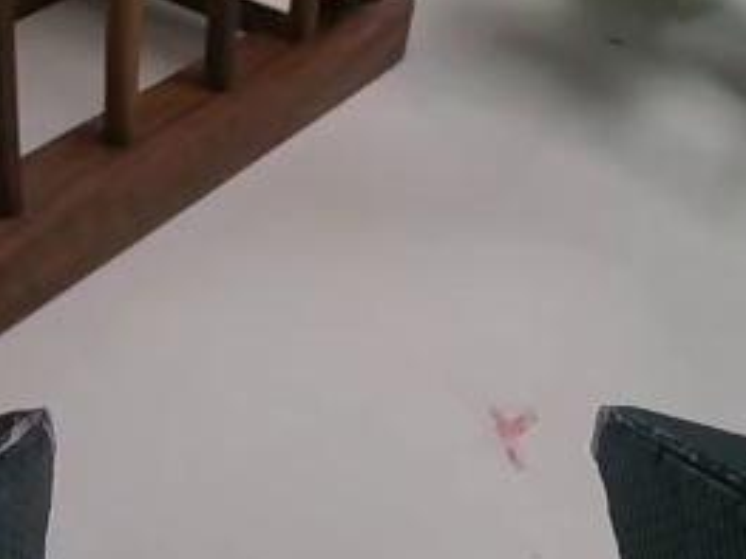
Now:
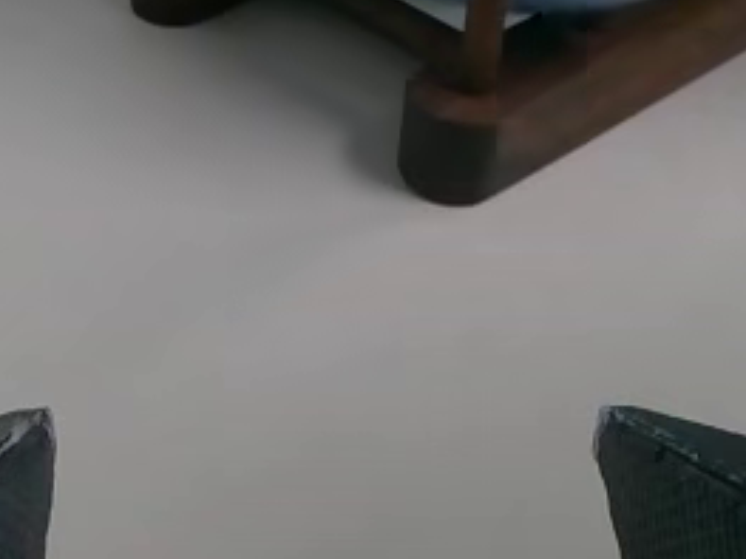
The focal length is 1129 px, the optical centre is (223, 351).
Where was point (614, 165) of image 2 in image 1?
[59, 340]
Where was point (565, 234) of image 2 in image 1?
out of view
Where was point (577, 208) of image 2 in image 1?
[14, 393]
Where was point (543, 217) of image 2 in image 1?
out of view
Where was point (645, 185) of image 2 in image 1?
[87, 359]
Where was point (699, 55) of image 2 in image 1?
[151, 211]
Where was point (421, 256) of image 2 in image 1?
out of view
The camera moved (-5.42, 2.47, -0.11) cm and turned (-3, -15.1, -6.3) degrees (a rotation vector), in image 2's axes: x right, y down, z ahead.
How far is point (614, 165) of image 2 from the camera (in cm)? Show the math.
Match in image 1: (59, 340)
Lens distortion: small
Without the rotation = (59, 340) rotated by (3, 15.1, 6.3) degrees = (363, 279)
Shift in x = 363 − 614 = -251 px
Pixels from centre = 363 − 223 = 140 px
Depth = (focal length × move right − pixels from centre × move ahead) ÷ shift = (1129 × (-5.42) − 140 × (-0.11)) ÷ (-251) = (-6119.18 − (-15.4)) ÷ (-251) = -6103.78 ÷ (-251) = 24.3 cm
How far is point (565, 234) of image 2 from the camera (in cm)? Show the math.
Match in image 1: out of view, so can't triangulate
Depth ≈ 22.4 cm
